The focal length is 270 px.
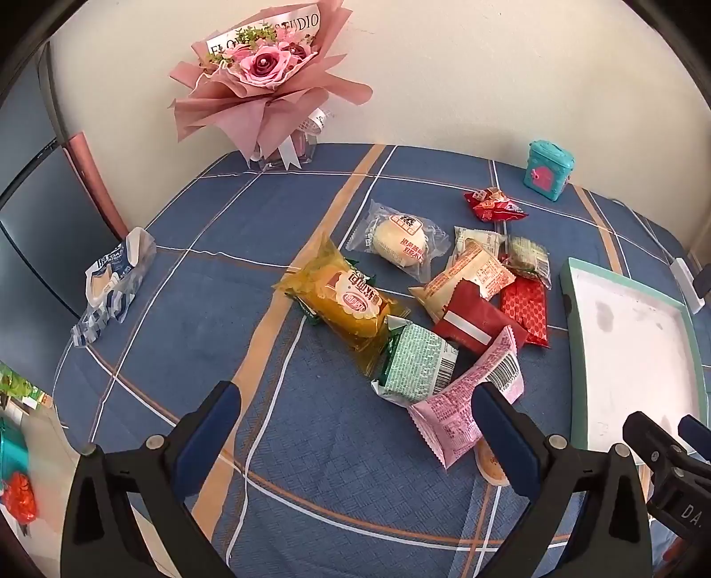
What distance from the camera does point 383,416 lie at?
205mm

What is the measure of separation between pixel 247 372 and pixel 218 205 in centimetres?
33.7

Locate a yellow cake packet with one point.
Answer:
(351, 303)

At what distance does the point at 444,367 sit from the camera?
19.9cm

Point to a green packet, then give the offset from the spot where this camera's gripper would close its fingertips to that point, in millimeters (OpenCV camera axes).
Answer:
(418, 365), offset (48, 10, 68)

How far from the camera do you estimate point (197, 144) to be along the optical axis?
2.023 ft

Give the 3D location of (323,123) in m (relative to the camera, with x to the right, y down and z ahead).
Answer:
(-0.050, -0.293, 0.367)

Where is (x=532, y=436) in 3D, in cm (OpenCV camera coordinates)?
(5.5, 4.0, 6.4)

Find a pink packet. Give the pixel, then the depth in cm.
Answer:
[462, 414], 15.5 cm

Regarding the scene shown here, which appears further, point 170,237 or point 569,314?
point 170,237

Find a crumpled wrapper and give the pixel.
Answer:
(116, 285)

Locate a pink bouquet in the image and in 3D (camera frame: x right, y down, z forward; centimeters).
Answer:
(267, 85), at (-12.1, -30.7, 27.3)

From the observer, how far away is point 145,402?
22.1 centimetres

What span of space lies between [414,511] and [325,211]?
1.190 feet

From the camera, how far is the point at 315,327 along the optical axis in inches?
10.23

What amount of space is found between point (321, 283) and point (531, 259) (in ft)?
0.721

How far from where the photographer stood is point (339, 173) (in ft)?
1.409

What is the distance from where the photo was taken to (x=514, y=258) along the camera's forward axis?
0.249 meters

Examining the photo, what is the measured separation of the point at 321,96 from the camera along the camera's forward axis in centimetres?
29.5

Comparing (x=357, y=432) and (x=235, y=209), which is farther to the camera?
(x=235, y=209)

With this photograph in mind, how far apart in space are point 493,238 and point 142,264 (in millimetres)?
501

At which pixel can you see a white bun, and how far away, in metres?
(397, 244), 0.259 metres

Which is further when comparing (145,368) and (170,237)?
(170,237)
